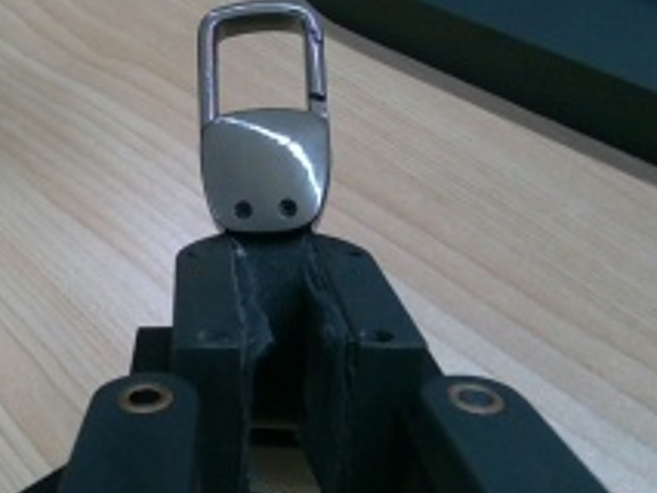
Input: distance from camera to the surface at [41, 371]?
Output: Looks like 0.211 metres.
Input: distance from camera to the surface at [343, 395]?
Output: Looks like 0.078 metres.
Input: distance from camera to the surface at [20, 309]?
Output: Looks like 0.224 metres.
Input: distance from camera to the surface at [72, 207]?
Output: Looks like 0.250 metres.
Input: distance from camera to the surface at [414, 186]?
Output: Looks like 0.251 metres.
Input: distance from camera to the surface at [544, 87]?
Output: Looks like 0.260 metres.
